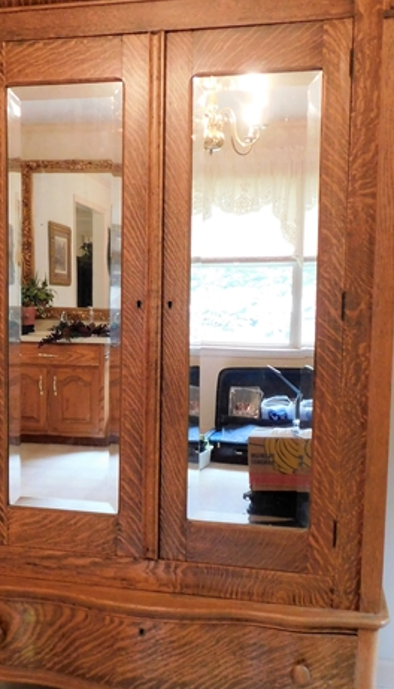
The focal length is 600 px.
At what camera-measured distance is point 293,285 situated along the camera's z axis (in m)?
1.39

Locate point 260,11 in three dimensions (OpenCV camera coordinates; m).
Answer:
(0.13, -0.71, 1.30)

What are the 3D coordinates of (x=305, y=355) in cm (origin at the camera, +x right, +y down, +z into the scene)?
(24, 3, 137)

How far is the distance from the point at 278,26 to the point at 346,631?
52.3 inches

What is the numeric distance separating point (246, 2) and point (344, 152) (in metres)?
0.38

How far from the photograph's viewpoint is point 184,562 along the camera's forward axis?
1.42 meters

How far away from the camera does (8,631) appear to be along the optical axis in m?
1.48

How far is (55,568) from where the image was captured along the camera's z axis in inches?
57.8

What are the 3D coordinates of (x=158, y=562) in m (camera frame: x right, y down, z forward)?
(-0.09, 0.52, 1.42)

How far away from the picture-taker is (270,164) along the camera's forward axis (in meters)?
1.36

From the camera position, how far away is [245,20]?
130 cm

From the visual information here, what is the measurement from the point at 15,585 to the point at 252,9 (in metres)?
1.43

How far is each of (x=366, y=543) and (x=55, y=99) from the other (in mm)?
1238

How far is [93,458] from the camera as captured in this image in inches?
57.8

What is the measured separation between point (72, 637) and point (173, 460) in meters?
0.51

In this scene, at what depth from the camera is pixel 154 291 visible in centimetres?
138

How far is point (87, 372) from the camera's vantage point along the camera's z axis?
146 cm

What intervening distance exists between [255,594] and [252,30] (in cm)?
125
